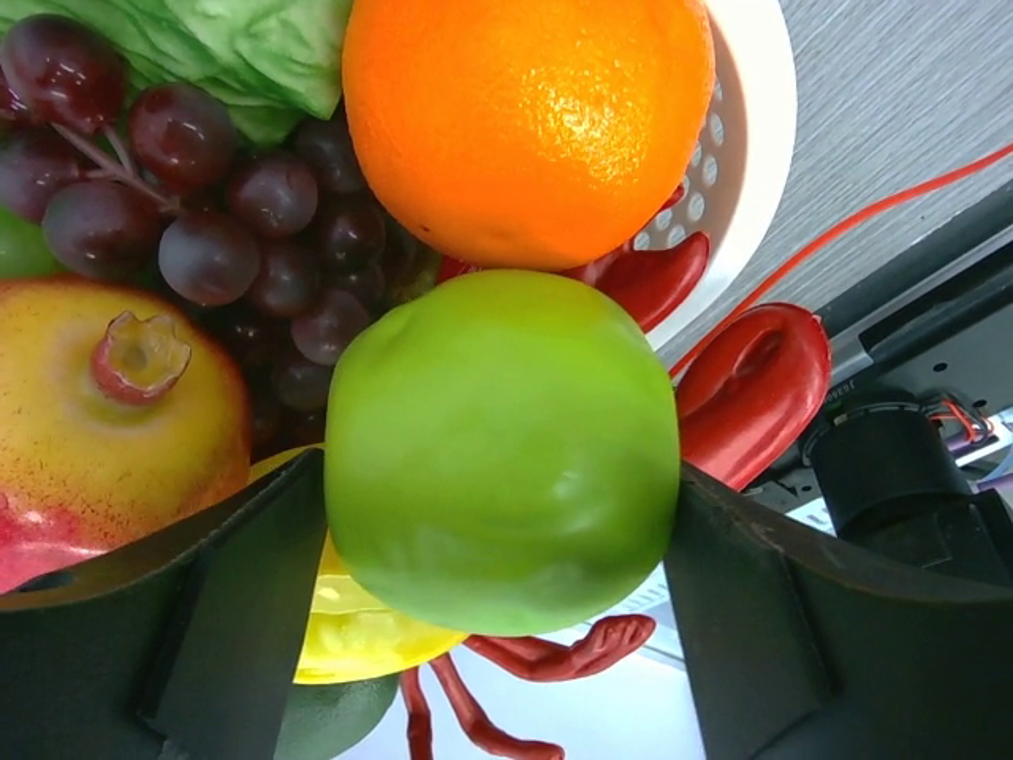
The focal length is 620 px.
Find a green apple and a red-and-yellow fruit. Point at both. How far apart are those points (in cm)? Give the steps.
Green apple: pixel (499, 452), depth ≈ 10.6 cm
Red-and-yellow fruit: pixel (111, 396), depth ≈ 11.7 cm
Difference in the image plane ≈ 7.5 cm
Depth difference = 11.7 - 10.6 = 1.1 cm
Distance = √(difference in the image plane² + depth difference²) = √(7.5² + 1.1²) = 7.6 cm
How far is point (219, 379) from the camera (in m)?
0.140
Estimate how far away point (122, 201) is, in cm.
12.7
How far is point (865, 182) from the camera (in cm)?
24.4
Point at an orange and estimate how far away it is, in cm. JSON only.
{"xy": [531, 119], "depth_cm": 10.7}
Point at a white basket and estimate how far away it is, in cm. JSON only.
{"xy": [752, 127], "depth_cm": 14.4}
